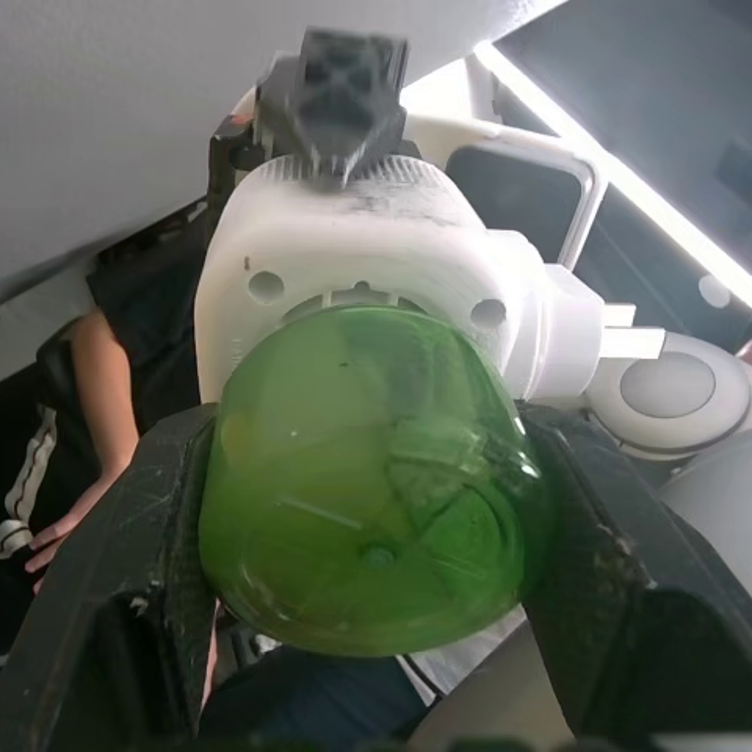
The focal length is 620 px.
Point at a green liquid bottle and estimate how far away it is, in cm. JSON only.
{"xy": [375, 524], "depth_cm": 6.9}
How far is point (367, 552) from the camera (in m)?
0.071
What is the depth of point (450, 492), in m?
0.068
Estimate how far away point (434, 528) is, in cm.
6.9
